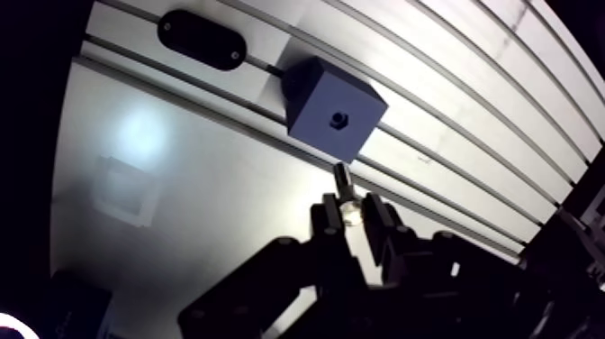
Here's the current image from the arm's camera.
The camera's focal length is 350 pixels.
**Question:** Find the depth of the blue block located at (x=315, y=89).
**Answer:** About 0.316 m

**Question:** Find the depth of the table located at (x=180, y=198).
**Answer:** About 0.442 m

**Question:** Find the depth of the spot at (x=509, y=114).
**Answer:** About 0.407 m

**Question:** Find the depth of the spot at (x=461, y=125).
**Answer:** About 0.414 m

